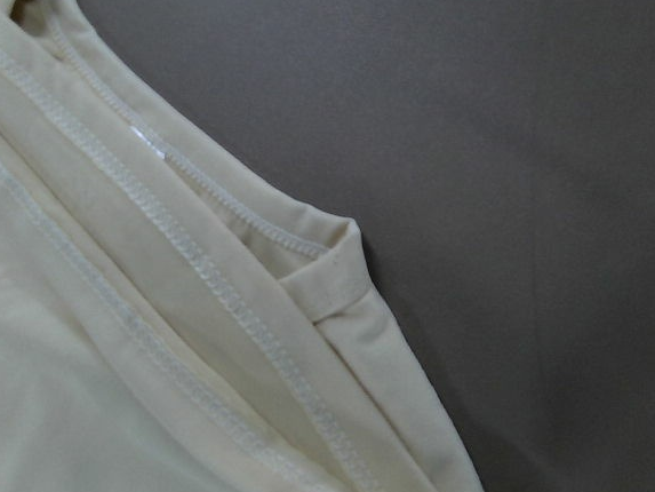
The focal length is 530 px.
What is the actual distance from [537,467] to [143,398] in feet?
0.424

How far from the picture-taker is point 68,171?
0.203 meters

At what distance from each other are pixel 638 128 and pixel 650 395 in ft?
0.254

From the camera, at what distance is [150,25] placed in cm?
20.1

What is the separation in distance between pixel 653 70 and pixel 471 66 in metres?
0.052

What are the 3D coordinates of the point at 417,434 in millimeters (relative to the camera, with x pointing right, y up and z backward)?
(28, -59, -166)

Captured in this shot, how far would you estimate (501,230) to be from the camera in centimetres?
16.5

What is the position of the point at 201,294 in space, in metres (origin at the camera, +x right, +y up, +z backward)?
(-0.044, -0.017, -0.185)

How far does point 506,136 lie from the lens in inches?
6.55

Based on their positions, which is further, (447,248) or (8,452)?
(8,452)

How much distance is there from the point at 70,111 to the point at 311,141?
0.319 ft

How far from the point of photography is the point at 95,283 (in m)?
0.191

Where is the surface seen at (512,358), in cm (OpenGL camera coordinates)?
(5.7, -3.4, -16.3)

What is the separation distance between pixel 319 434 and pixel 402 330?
4.3cm

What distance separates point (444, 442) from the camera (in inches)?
6.45

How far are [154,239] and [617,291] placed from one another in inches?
5.99

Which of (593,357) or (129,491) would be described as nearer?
(593,357)

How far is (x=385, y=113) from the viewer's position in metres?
0.176

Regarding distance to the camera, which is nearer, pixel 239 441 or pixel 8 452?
pixel 239 441

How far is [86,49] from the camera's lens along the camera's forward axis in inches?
8.18

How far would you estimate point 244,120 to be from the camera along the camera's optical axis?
0.621ft

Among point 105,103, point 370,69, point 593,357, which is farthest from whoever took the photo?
point 105,103

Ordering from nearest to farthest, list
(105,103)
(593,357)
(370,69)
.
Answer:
(593,357)
(370,69)
(105,103)
